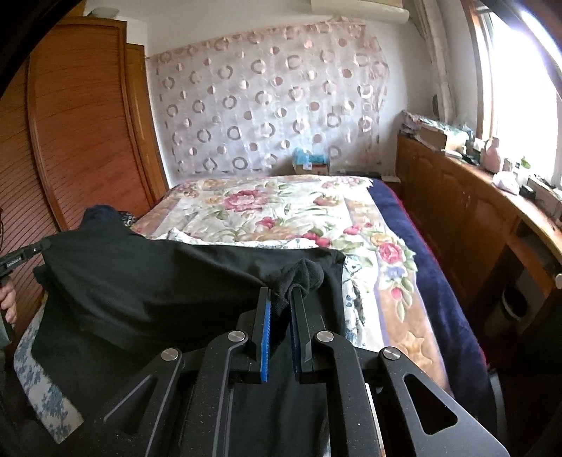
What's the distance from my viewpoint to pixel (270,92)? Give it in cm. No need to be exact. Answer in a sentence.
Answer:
The camera sees pixel (270,92) at a depth of 160 cm.
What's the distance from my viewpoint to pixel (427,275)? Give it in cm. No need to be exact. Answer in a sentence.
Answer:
The camera sees pixel (427,275) at a depth of 54 cm.
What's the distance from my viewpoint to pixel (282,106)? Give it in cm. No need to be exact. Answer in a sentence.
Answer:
The camera sees pixel (282,106) at a depth of 167 cm.
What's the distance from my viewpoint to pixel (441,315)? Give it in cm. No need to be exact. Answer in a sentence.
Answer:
The camera sees pixel (441,315) at a depth of 39 cm.
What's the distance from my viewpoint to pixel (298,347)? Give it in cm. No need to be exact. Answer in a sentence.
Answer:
The camera sees pixel (298,347) at a depth of 7 cm.
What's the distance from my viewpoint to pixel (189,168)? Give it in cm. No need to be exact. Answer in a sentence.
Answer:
The camera sees pixel (189,168) at a depth of 206 cm.
